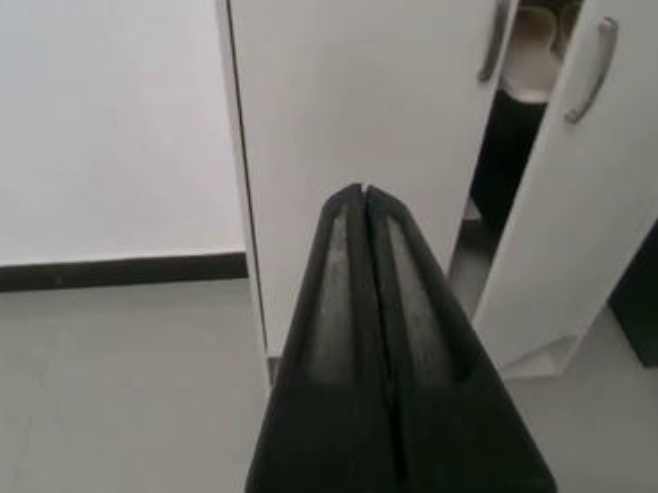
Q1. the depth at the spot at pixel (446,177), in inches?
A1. The depth is 23.2 inches.

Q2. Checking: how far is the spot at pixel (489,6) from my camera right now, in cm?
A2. 45.6 centimetres from the camera.

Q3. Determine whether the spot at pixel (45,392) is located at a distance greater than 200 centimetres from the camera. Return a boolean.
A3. False

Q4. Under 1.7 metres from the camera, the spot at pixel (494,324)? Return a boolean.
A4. True

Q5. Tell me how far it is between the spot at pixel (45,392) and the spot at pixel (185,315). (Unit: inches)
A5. About 9.6 inches, straight-line.

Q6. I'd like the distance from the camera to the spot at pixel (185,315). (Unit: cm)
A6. I'd say 100.3 centimetres.

